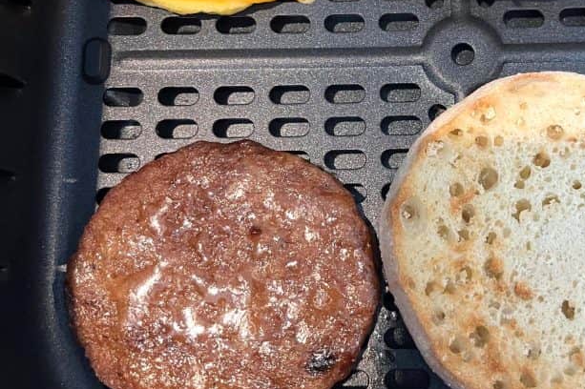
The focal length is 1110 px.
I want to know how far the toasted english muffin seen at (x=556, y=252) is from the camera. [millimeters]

275

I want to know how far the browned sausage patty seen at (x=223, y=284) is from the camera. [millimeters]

278

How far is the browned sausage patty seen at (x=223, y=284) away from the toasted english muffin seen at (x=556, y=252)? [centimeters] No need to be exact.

8

